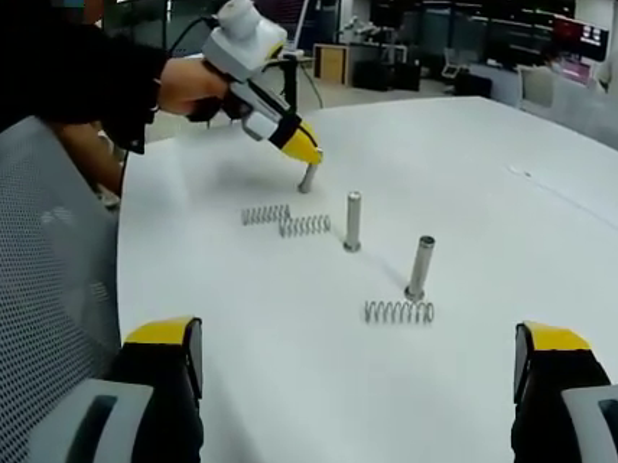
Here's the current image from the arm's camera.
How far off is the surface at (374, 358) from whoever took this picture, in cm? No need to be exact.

about 20 centimeters

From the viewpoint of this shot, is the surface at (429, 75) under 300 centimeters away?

no

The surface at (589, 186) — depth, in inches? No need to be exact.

about 15 inches

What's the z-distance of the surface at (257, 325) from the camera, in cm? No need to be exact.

about 22 centimeters

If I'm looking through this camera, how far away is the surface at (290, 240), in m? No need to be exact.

about 0.31 meters

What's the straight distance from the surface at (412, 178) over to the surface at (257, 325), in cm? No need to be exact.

about 30 centimeters

